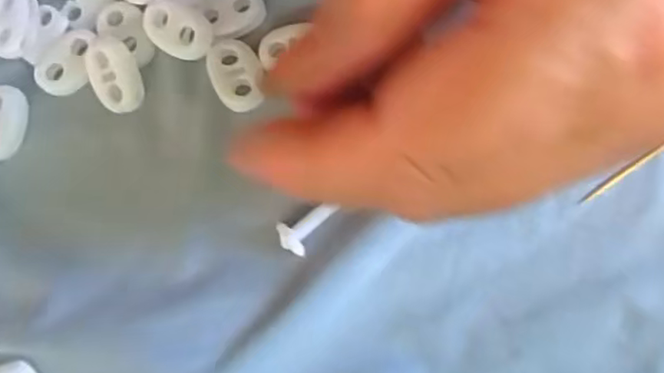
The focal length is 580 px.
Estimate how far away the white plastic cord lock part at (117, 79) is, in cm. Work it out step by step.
Endpoints: (102, 36), (125, 113)
Real span ≈ 2.4 cm
Span in pixels = √((125 − 102)² + (113 − 36)²) = 80 px
Distance = focal length × real span / span in pixels = 580 × 2.4 / 80 = 17.4 cm
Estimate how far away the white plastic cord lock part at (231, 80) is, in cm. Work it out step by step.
Endpoints: (234, 39), (235, 112)
Real span ≈ 2.2 cm
Span in pixels = √((235 − 234)² + (112 − 39)²) = 73 px
Distance = focal length × real span / span in pixels = 580 × 2.2 / 73 = 17.5 cm
